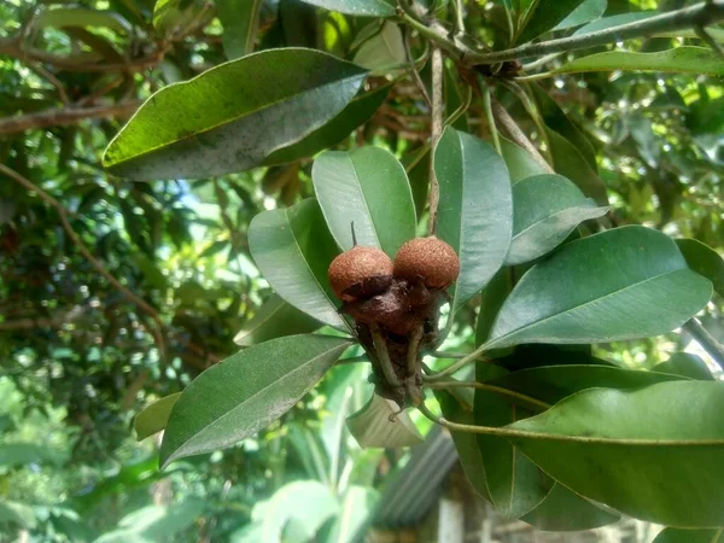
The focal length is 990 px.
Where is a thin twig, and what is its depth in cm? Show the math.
Pixel: (435, 134)
Endpoints: (432, 233), (437, 50)
Apparent span = √((437 - 432)² + (233 - 50)²) = 183 px
Physical span ≈ 8.7 cm
Distance from the camera = focal length × physical span / apparent span = 990 × 8.7 / 183 = 47.1 cm
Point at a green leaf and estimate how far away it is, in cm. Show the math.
Pixel: (233, 116)
Endpoints: (103, 162), (363, 70)
Apparent span = √((363 - 103)² + (162 - 70)²) = 276 px
Physical span ≈ 12.5 cm
Distance from the camera = focal length × physical span / apparent span = 990 × 12.5 / 276 = 44.8 cm
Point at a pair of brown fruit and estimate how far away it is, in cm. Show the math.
Pixel: (383, 269)
Endpoints: (330, 278), (457, 258)
Apparent span = √((457 - 330)² + (278 - 258)²) = 129 px
Physical span ≈ 4.7 cm
Distance from the camera = focal length × physical span / apparent span = 990 × 4.7 / 129 = 36.1 cm
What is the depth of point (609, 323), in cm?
40.9
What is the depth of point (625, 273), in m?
0.431
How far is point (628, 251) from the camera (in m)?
0.436
